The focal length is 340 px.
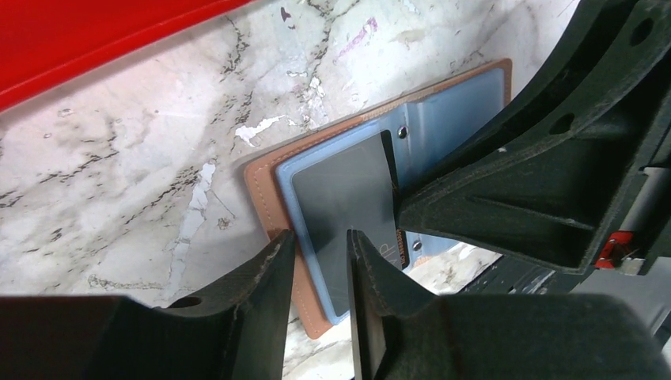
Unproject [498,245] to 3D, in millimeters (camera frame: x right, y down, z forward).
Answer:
(73, 23, 156)

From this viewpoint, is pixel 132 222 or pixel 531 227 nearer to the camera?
pixel 132 222

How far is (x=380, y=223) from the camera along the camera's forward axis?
17.6 cm

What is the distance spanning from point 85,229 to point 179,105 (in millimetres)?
54

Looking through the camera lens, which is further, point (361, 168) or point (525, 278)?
point (525, 278)

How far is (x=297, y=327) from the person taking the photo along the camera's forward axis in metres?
0.183

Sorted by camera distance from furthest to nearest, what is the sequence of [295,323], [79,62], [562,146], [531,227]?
[295,323] → [531,227] → [562,146] → [79,62]

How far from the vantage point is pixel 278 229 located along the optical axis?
14.9 cm

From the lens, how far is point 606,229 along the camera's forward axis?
0.428 ft

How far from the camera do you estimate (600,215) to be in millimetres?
130

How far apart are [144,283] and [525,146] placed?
15.7cm

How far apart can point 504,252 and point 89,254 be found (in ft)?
0.550

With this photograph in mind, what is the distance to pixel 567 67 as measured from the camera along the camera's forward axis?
0.138 m

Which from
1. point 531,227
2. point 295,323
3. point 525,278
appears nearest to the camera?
point 531,227

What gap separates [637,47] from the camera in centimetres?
10.4

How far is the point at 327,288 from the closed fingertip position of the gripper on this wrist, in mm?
36

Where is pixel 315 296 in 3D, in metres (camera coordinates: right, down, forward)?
(-0.012, 0.051, 0.170)

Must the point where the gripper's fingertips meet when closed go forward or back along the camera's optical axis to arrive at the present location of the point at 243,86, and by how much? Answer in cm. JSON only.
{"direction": "back", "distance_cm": 2.2}

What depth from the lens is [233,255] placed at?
0.489ft

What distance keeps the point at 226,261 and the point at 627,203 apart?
0.521ft

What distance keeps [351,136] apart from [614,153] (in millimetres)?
99

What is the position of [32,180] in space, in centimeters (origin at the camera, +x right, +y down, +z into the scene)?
(-9.5, -0.4, 10.5)

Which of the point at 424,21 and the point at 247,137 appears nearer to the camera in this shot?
the point at 247,137

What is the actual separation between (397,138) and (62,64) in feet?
0.418

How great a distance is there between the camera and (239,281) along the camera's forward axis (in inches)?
3.45

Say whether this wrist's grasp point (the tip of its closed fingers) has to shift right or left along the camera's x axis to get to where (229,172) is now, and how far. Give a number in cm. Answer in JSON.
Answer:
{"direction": "left", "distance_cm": 3.6}

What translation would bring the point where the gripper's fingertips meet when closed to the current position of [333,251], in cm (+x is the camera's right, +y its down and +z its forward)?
(0.5, 0.9, 1.6)
